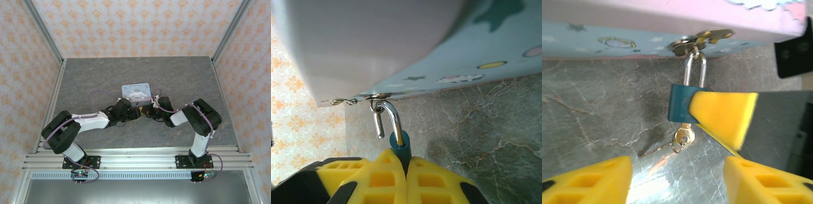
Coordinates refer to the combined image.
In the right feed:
Prompt: Tell me how much farther the gripper must advance to line up with the hasp seen at (705,36). I need it in cm. Just the number.
Response: 2.2

Prompt: Which way is the hasp seen at (705,36) from the fingertips, left or right, and how far, in cm? Just the number. Positive means right.
Response: 1.4

Prompt: how far is the hasp seen at (705,36) off the gripper line vertically in the hand cam
I need it in cm. Just the number. Use signs: + is up.
Response: 6.5

